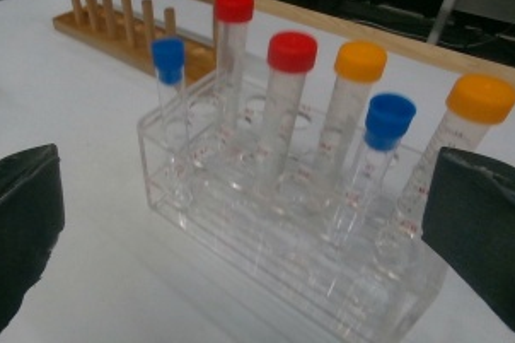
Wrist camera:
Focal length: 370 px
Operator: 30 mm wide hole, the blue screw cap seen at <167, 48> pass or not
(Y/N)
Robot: Y
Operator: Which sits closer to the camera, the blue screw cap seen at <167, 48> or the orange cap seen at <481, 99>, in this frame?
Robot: the orange cap
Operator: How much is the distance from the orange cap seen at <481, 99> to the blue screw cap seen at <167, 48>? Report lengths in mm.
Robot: 130 mm
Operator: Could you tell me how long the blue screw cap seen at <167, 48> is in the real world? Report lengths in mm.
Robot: 22 mm
